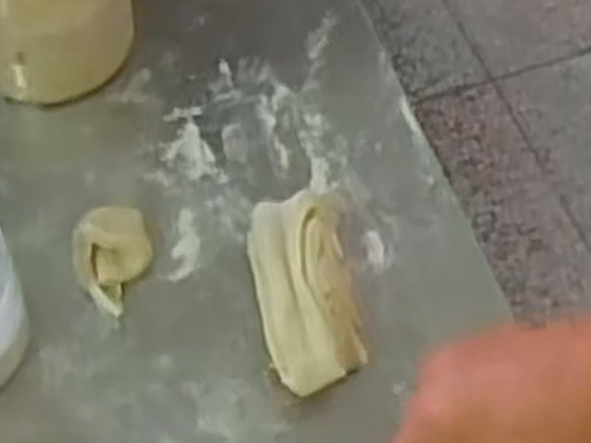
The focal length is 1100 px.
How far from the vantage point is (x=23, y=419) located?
53.2 cm

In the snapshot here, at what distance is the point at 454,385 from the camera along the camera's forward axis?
459mm

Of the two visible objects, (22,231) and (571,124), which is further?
(571,124)

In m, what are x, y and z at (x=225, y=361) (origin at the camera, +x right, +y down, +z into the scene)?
(-0.035, 0.070, 0.550)

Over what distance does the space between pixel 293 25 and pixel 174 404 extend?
25.2 centimetres

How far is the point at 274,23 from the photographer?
2.183 ft

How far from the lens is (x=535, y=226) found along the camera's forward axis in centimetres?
149.4

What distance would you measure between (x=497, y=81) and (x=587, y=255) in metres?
0.301

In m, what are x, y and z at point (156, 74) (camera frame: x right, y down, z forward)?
(-0.081, -0.086, 0.633)

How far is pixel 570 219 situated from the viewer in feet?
4.929

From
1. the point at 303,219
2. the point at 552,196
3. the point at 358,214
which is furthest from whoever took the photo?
the point at 552,196

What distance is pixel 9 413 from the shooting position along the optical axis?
53.2 cm

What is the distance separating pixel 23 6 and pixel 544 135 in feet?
3.729

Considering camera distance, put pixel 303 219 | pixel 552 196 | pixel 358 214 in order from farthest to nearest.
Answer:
1. pixel 552 196
2. pixel 358 214
3. pixel 303 219

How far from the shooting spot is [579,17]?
1.674 m

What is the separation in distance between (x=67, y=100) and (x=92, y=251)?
11.0 cm

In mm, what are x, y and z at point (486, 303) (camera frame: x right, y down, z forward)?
(100, 43, 584)

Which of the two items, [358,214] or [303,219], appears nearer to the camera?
[303,219]

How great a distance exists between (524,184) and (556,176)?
0.159 feet

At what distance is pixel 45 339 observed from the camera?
54.7 cm

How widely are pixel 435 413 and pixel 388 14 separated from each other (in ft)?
4.178

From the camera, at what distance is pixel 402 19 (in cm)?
165.5

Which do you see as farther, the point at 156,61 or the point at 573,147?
the point at 573,147
